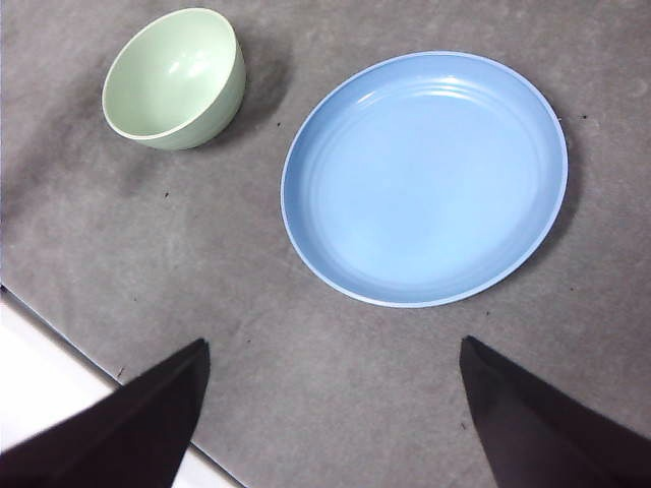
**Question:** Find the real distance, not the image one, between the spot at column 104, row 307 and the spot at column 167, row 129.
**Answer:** 0.180 metres.

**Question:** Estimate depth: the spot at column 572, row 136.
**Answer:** 0.326 metres.

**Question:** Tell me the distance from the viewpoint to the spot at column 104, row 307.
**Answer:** 0.401 metres.

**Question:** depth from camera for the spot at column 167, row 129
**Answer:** 0.454 metres.

